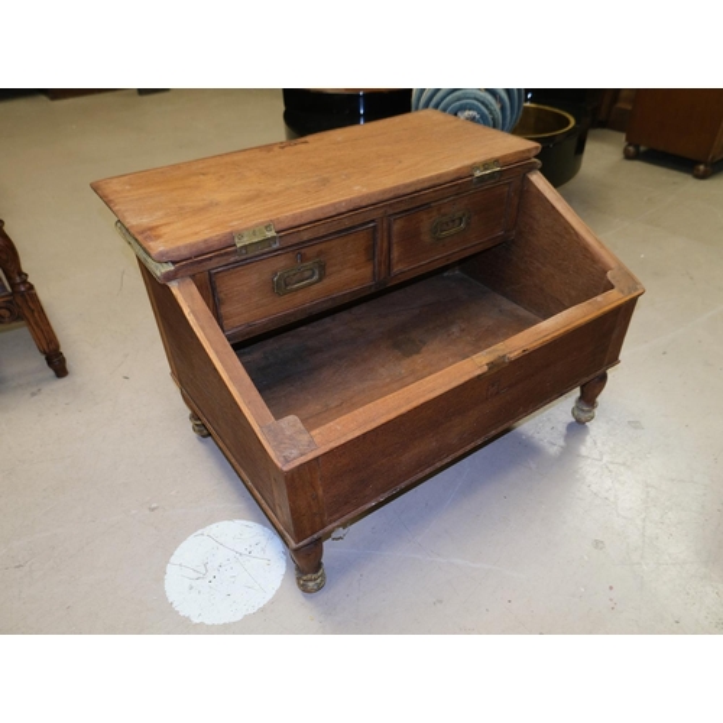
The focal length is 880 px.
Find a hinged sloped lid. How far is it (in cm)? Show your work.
Location: (300, 180)
Edge pixels: (117, 214), (534, 145)
Size in the image = sqrt((534 - 117)^2 + (214 - 145)^2) = 423 px
Real size: about 61.1 cm
Depth = focal length * real size / size in the image = 880 * 61.1 / 423 = 127.1 cm
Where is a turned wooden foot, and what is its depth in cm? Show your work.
Location: (589, 399)
Edge pixels: (577, 422), (603, 372)
Size in the image = sqrt((603 - 577)^2 + (422 - 372)^2) = 56 px
Real size: about 9.7 cm
Depth = focal length * real size / size in the image = 880 * 9.7 / 56 = 152.4 cm
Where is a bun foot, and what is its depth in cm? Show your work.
Location: (310, 567)
Edge pixels: (308, 545), (311, 592)
Size in the image = sqrt((311 - 308)^2 + (592 - 545)^2) = 47 px
Real size: about 6.5 cm
Depth = focal length * real size / size in the image = 880 * 6.5 / 47 = 121.7 cm
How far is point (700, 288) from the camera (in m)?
1.902
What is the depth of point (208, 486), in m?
1.451
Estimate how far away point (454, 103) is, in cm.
173.8
